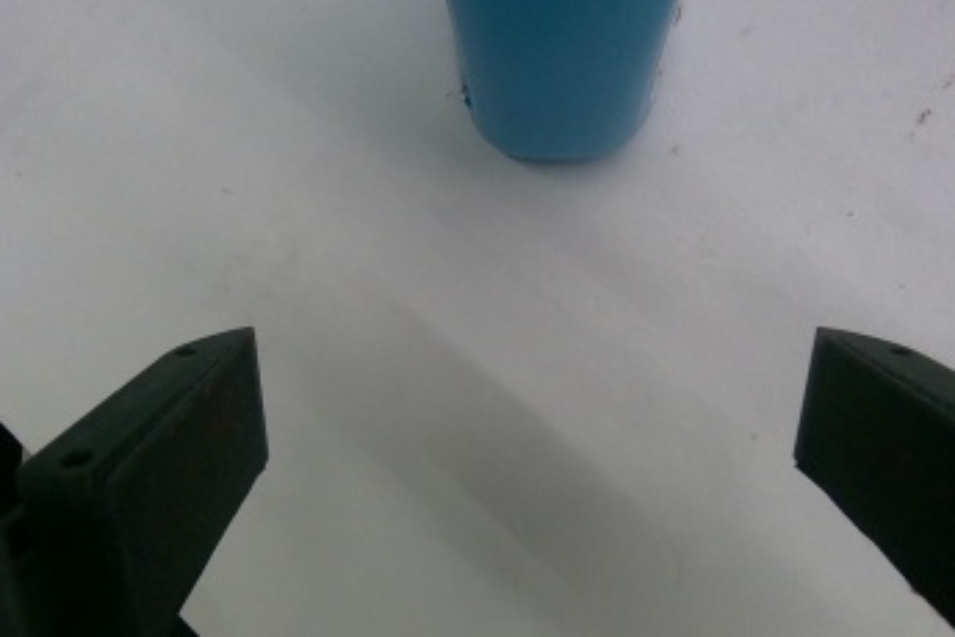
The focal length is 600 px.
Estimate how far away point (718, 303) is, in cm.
14.0
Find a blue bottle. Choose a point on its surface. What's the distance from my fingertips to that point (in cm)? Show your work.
Where the fingertips would meet: pixel (522, 352), depth ≈ 11.2 cm
Blue bottle: pixel (560, 45), depth ≈ 9.9 cm
Ahead = object depth − fingertip depth = 9.9 − 11.2 = -1.3 cm
Right of the fingertips ≈ 0.5 cm
Down from the fingertips ≈ -5.1 cm
Total distance = √(ahead² + right² + down²) = √((-1.3)² + 0.5² + (-5.1)²) = 5.3 cm
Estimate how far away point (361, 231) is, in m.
0.154
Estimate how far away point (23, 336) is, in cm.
16.3
